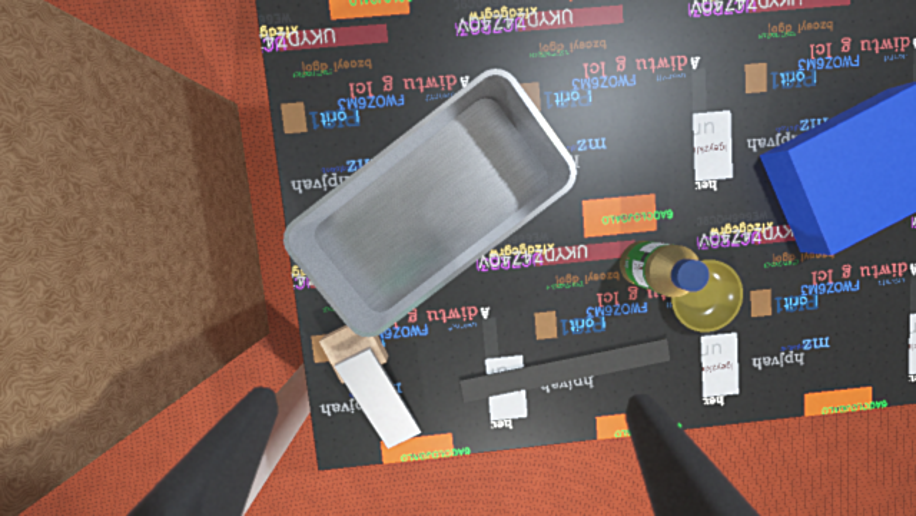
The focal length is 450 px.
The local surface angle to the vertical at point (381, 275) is 90 degrees.
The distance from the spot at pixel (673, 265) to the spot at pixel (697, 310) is 13.6 centimetres.
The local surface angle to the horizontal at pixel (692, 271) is 0 degrees.
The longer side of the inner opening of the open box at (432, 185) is 25.2 centimetres.
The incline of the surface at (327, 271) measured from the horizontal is 90 degrees.
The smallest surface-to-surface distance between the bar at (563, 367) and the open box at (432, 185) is 11.2 centimetres.
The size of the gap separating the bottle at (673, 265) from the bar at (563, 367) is 6.8 centimetres.
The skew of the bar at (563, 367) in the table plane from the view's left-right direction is 11 degrees.
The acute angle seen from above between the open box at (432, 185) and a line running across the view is 37 degrees.
